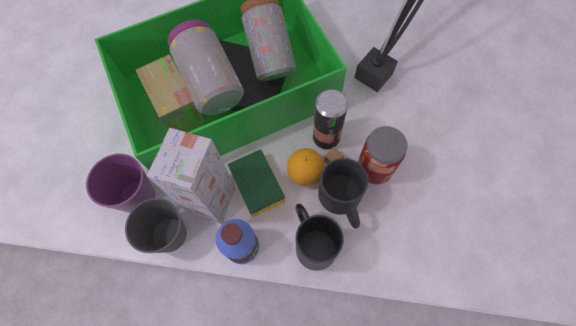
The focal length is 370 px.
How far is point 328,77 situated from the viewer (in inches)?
25.30

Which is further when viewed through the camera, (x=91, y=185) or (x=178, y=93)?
(x=178, y=93)

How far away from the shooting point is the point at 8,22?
33.69 inches

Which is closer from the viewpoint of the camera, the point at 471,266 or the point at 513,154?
the point at 471,266

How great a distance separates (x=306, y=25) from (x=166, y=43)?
285mm

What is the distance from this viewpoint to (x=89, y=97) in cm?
77.5

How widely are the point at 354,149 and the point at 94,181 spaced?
46.2 cm

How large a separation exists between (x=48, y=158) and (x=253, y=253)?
453mm

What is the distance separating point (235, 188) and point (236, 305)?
777mm

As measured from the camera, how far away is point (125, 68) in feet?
2.52

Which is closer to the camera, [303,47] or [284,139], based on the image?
[284,139]

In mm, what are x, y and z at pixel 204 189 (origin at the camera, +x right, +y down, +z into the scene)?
(-118, 38, 527)

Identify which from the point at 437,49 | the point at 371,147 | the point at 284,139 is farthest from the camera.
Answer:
the point at 437,49

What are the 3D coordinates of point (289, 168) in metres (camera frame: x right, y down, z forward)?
(0.002, 0.010, 0.655)

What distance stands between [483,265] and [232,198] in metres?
0.45

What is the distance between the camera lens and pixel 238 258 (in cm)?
57.4

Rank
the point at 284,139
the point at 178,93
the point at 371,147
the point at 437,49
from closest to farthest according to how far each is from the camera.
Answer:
the point at 371,147 → the point at 178,93 → the point at 284,139 → the point at 437,49

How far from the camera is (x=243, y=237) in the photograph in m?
0.56

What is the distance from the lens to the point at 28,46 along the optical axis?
0.83 metres

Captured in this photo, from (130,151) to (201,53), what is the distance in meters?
0.25

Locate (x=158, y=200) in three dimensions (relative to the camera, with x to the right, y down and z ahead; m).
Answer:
(-0.210, 0.061, 0.605)

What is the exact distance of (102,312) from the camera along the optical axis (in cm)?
131.8

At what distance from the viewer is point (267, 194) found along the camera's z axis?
654 mm
